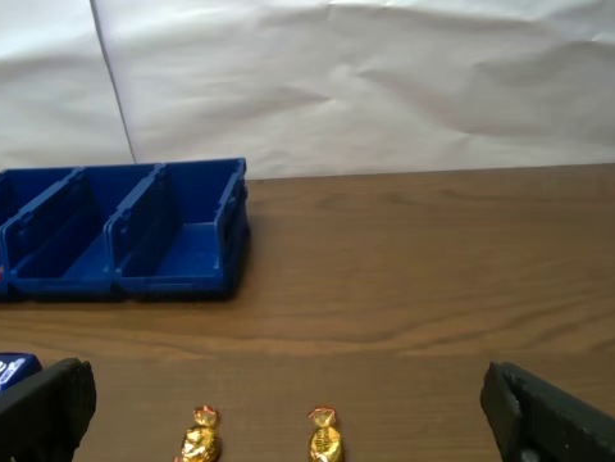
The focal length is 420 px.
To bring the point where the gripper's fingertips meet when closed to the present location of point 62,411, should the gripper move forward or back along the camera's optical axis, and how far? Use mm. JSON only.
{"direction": "back", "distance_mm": 18}

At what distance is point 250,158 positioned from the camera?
0.604 m

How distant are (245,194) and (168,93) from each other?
210 millimetres

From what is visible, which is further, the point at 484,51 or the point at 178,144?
the point at 178,144

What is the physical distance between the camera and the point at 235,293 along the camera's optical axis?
1.295 feet

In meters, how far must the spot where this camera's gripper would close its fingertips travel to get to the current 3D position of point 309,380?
0.219

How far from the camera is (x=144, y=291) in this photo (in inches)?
14.63

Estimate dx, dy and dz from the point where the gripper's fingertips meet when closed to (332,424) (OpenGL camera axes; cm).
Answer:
(1.9, -9.1, -16.5)

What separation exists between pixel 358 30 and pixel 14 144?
0.514m

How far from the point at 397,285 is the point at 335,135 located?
0.881ft

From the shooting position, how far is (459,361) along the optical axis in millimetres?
314

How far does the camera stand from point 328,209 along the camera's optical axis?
534mm

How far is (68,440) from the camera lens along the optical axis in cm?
8.4

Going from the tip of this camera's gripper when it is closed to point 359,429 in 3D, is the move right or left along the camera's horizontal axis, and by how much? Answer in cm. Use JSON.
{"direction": "right", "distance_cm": 3.6}

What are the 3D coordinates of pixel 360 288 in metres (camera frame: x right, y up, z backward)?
(0.049, -0.053, -0.394)

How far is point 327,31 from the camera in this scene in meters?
0.516

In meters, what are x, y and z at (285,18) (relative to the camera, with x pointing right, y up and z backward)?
(-0.028, 0.258, -0.510)

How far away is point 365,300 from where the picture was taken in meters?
0.377

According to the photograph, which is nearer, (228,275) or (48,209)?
(228,275)

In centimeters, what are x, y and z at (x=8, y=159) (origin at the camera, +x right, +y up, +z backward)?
(-45.1, 10.7, -61.3)

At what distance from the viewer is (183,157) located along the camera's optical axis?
23.79 inches

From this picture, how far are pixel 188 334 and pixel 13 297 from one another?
201 mm

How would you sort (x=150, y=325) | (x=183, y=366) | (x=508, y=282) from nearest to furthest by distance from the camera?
(x=183, y=366) → (x=150, y=325) → (x=508, y=282)

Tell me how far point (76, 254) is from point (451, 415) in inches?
15.94

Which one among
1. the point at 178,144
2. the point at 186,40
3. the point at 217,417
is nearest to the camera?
the point at 217,417

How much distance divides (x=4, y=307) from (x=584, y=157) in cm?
73.3

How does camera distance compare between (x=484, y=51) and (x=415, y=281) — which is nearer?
(x=415, y=281)
